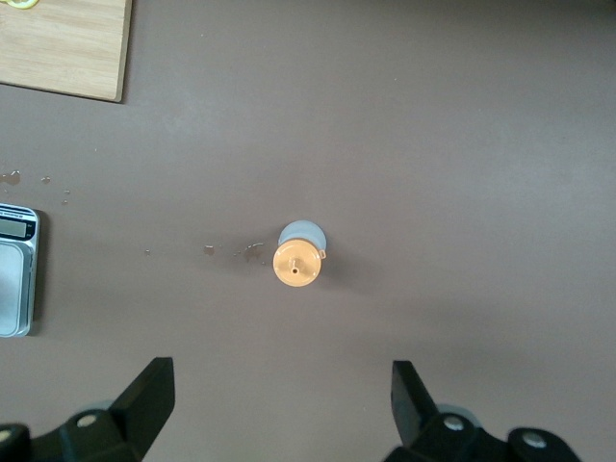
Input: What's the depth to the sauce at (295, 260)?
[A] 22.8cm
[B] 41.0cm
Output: B
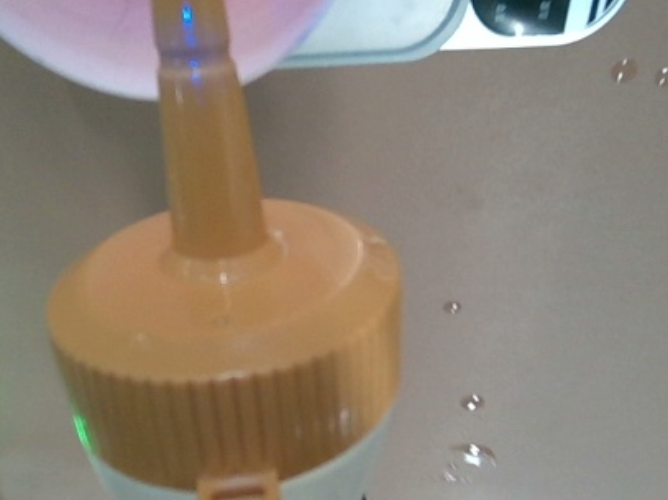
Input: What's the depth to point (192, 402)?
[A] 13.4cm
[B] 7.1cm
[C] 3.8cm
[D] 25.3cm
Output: B
